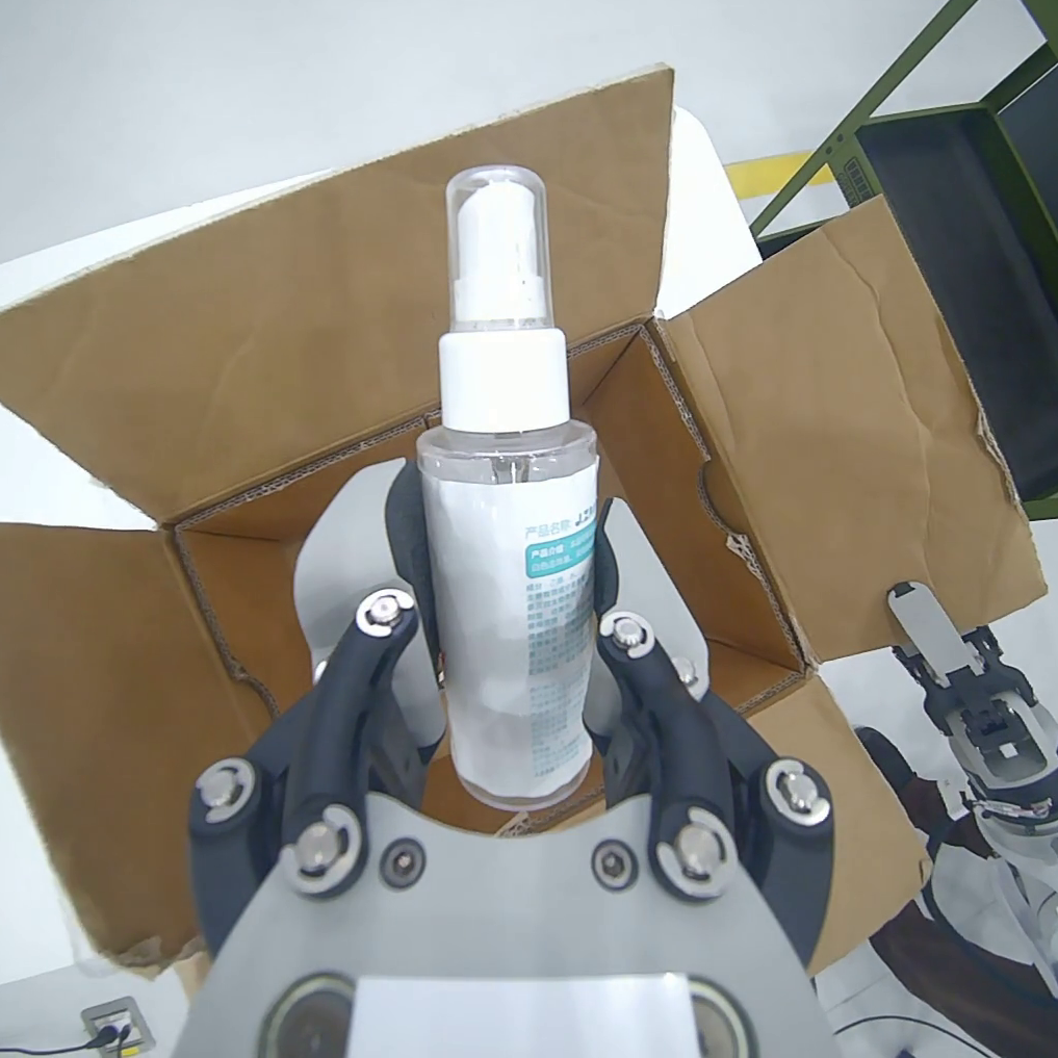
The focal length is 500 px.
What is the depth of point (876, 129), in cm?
73.9
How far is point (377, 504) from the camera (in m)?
0.106
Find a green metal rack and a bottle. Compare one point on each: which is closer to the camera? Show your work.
Green metal rack: at (1032, 278), depth ≈ 79.8 cm
Bottle: at (510, 468), depth ≈ 9.6 cm
Comparison: 9.6 < 79.8
Closer to the camera: bottle
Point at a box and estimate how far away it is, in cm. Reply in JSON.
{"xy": [796, 441], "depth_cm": 27.9}
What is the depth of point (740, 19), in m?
1.272
